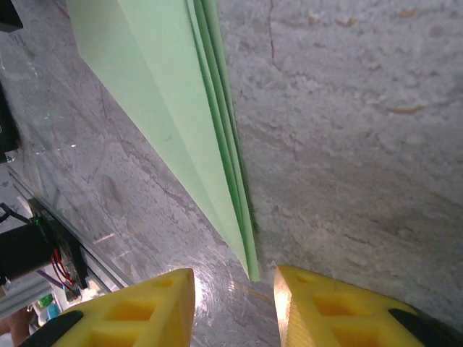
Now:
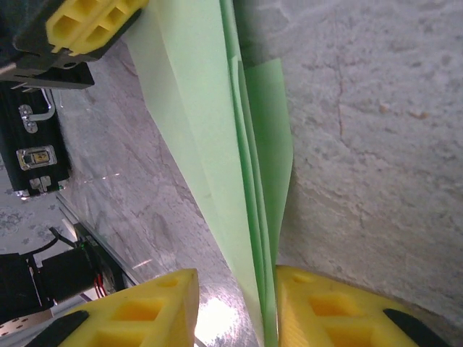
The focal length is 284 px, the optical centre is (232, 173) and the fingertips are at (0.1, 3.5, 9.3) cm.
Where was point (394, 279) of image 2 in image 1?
[326, 211]
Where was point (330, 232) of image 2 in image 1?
[266, 169]
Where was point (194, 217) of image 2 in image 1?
[140, 174]
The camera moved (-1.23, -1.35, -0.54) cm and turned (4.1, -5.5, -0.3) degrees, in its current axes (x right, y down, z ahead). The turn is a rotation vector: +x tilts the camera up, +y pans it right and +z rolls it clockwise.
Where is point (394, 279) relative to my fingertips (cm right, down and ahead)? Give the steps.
Match in image 1: (326, 211)
Lens distortion: small
Corrected for the turn = (326, 211) rotated by (-4.1, 5.5, 0.3) degrees = (359, 234)
Parallax in y = 234 - 279 = -45 px
Pixels from centre = 234 - 173 = 61 px
Depth = (focal length * move down - pixels from centre * move ahead) / parallax = (284 * (-1.35) - 61 * (-0.54)) / (-45) = (-383.4 - (-32.94)) / (-45) = -350.46 / (-45) = 7.8 cm
Right of the camera = (x - centre x) * depth / focal length = (394 - 232) * 7.8 / 284 = 4.4 cm
Down from the camera = (y - centre y) * depth / focal length = (279 - 173) * 7.8 / 284 = 2.9 cm
From the fingertips = (right, down, depth) - fingertips = (4.4, 2.9, 7.8) - (0.1, 3.5, 9.3) = (4.3, -0.6, -1.5) cm
Between the fingers? maybe
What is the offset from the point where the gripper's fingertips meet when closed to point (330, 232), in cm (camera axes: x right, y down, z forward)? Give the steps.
Match in image 1: (266, 169)
Lens distortion: small
Corrected for the turn = (266, 169) rotated by (-4.1, 5.5, 0.3) degrees = (294, 190)
Parallax in y = 190 - 232 = -42 px
Pixels from centre = 190 - 173 = 17 px
Depth = (focal length * move down - pixels from centre * move ahead) / parallax = (284 * (-1.35) - 17 * (-0.54)) / (-42) = (-383.4 - (-9.18)) / (-42) = -374.22 / (-42) = 8.9 cm
Right of the camera = (x - centre x) * depth / focal length = (330 - 232) * 8.9 / 284 = 3.1 cm
Down from the camera = (y - centre y) * depth / focal length = (232 - 173) * 8.9 / 284 = 1.8 cm
From the fingertips = (right, down, depth) - fingertips = (3.1, 1.8, 8.9) - (0.1, 3.5, 9.3) = (3.0, -1.7, -0.4) cm
Between the fingers? maybe
